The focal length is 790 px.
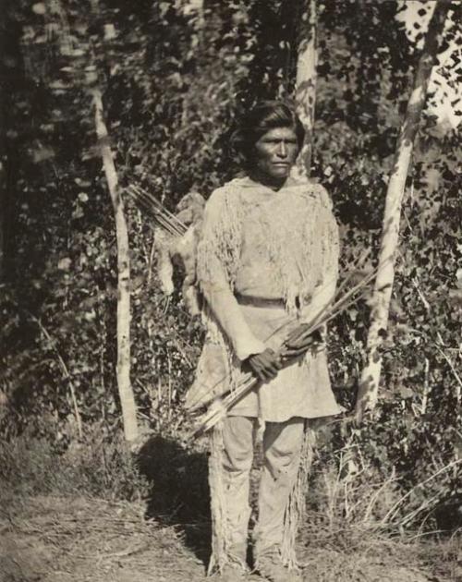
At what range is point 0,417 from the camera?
5.11 metres

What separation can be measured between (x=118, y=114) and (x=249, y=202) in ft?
6.50

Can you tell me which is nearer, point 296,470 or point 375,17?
point 296,470

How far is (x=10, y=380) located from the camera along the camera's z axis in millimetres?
5246

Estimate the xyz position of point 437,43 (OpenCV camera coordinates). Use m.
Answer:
(1.12, -1.34, 4.27)

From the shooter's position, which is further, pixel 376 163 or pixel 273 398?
pixel 376 163

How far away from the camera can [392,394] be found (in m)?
4.61

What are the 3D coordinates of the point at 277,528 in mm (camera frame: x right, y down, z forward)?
(214, 1092, 3619)

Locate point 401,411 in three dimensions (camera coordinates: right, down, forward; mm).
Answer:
(968, 684, 4477)

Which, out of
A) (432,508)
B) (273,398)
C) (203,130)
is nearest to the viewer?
(273,398)

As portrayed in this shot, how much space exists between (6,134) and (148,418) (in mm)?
2194

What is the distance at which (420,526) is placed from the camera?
409 centimetres

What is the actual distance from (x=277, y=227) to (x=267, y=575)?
1571 millimetres

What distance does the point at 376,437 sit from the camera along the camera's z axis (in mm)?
4387

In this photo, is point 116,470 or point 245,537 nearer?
point 245,537

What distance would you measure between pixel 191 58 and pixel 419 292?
1950mm

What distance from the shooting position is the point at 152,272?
550 centimetres

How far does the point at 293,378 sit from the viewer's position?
338 centimetres

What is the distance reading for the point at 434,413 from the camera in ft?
14.2

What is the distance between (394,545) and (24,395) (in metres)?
2.60

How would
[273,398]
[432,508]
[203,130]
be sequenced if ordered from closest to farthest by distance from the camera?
[273,398] → [432,508] → [203,130]

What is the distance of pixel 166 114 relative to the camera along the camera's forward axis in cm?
500

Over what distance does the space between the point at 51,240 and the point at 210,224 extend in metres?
2.09
